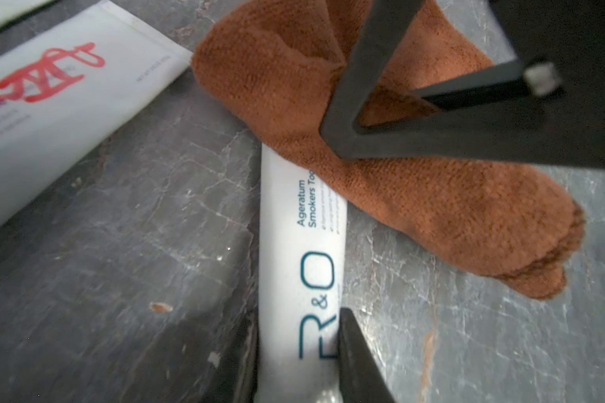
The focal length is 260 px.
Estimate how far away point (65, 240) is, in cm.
8.8
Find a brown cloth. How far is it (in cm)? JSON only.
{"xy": [486, 213], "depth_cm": 8.8}
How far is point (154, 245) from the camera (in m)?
0.096
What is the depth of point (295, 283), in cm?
8.7
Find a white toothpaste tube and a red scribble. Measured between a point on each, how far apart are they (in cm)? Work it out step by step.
White toothpaste tube: pixel (302, 210), depth ~ 9.7 cm
Red scribble: pixel (41, 72), depth ~ 10.2 cm
Difference in the image plane ~ 11.4 cm
Depth difference = 10.2 - 9.7 = 0.5 cm
Distance = sqrt(difference in the image plane**2 + depth difference**2) = sqrt(11.4**2 + 0.5**2) = 11.4 cm
